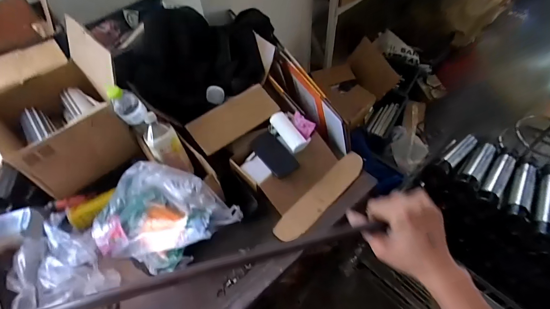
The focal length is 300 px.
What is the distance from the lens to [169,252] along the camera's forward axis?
772mm

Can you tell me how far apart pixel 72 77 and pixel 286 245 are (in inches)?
32.46

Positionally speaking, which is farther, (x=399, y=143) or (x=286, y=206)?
(x=399, y=143)

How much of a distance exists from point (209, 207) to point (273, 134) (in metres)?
0.318

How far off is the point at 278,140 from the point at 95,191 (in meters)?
0.575

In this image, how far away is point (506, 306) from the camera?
0.779 metres

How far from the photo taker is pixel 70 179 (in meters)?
0.835

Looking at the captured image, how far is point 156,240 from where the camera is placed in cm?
77.7

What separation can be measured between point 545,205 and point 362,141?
0.868 m

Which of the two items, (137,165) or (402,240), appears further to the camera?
(137,165)

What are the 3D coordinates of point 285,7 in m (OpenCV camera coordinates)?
(0.062, -0.856, 1.756)

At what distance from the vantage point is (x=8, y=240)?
2.639ft

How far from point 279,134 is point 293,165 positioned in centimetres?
12.6

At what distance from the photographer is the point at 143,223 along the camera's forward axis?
2.616 ft

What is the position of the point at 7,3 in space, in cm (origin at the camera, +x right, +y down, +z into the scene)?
(-90.4, -50.9, 101.6)

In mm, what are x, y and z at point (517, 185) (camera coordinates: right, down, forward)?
(811, 104, 1005)

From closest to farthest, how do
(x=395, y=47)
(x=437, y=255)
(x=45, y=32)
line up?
1. (x=437, y=255)
2. (x=45, y=32)
3. (x=395, y=47)

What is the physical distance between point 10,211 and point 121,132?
0.389 metres

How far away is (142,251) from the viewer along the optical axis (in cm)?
76.9

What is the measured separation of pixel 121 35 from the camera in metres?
1.327

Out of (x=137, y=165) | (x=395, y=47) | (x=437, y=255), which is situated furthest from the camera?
(x=395, y=47)

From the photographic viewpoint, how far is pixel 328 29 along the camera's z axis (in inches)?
71.12

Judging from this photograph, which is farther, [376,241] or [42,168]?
[42,168]
